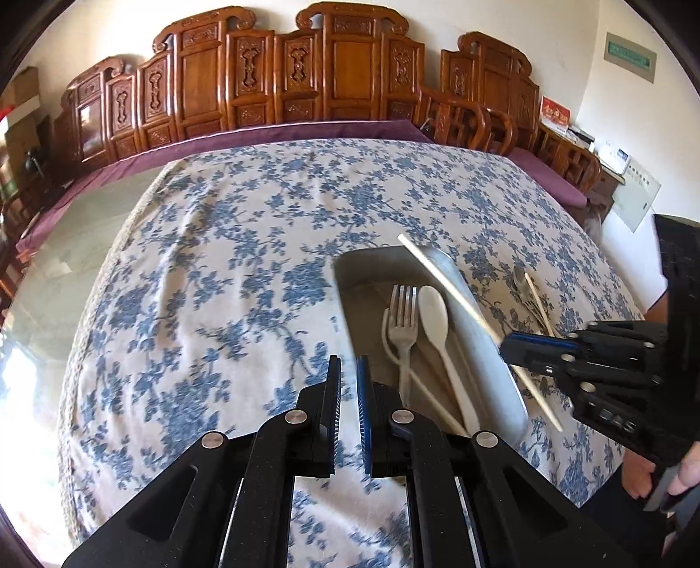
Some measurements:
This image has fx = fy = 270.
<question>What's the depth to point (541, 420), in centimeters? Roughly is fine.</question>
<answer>20cm.</answer>
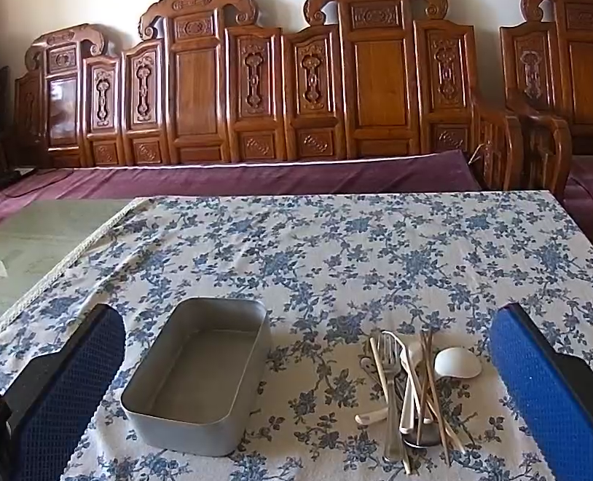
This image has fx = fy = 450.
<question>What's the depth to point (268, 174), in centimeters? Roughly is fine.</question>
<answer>150cm.</answer>
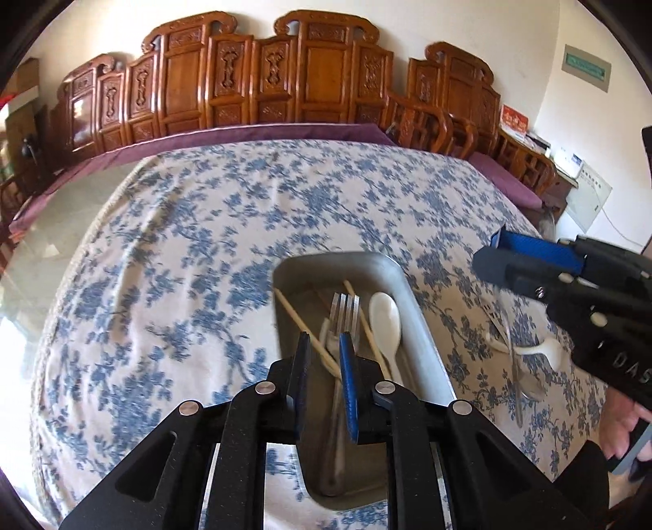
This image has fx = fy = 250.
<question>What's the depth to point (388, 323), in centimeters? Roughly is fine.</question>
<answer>24cm.</answer>
